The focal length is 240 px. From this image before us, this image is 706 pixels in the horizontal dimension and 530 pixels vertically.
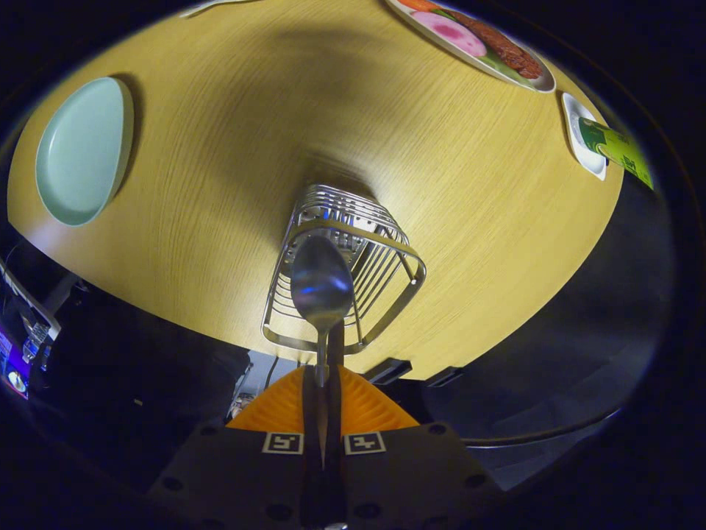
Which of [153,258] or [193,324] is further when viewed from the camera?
[193,324]

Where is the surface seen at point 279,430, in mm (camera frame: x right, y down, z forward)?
(-26, 72, 68)

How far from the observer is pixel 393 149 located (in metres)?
0.169

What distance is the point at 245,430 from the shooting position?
0.058m

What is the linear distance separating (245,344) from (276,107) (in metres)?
0.318

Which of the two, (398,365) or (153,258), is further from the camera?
(398,365)

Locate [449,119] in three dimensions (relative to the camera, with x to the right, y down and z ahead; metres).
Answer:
(0.084, -0.137, 0.152)

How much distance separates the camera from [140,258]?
0.199 metres

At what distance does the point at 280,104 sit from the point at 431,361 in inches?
17.76

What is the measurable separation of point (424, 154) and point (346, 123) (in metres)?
0.068

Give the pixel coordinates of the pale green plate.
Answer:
[83,151]

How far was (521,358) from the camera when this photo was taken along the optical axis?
416 millimetres

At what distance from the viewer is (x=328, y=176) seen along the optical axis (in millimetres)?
179

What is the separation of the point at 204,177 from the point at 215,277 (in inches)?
4.80

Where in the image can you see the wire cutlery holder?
[348,265]

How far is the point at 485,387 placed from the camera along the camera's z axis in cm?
42.7

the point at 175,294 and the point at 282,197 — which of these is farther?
the point at 175,294

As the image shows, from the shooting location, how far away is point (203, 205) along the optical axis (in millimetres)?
177

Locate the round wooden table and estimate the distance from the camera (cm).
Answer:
[230, 184], 17.0 cm

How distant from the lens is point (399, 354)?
13.60 inches
